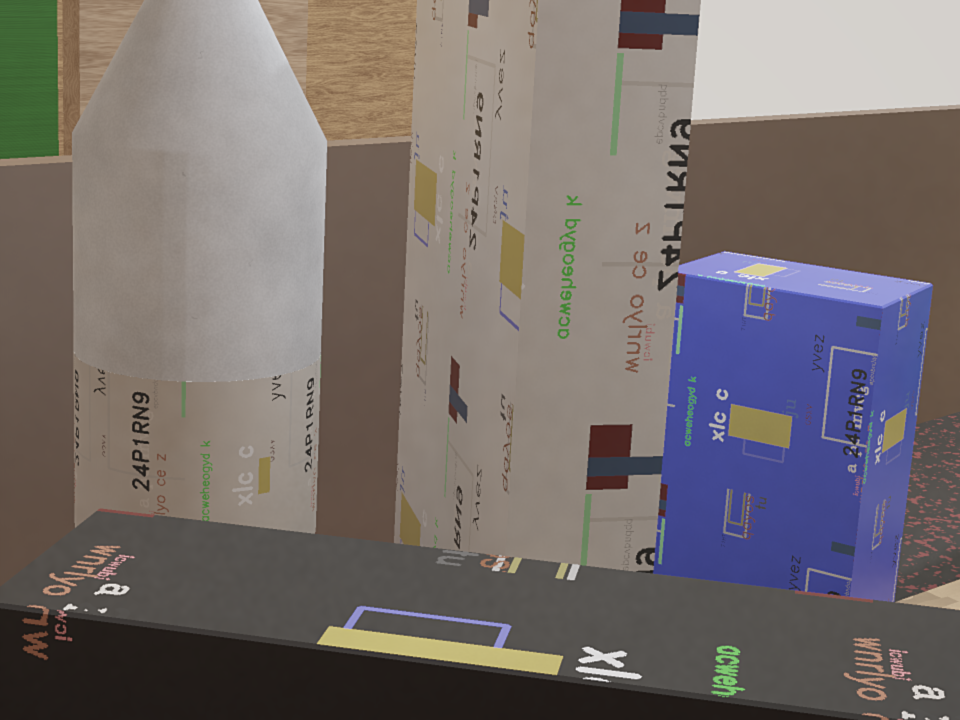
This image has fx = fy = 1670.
The offset in depth of pixel (x=944, y=319) relative to pixel (x=651, y=384) is 83 cm.
Relative to the camera, the box at (x=790, y=425) sits at a depth of 68 cm.
The box at (x=790, y=425) and pixel (x=651, y=384) are 13 cm apart.
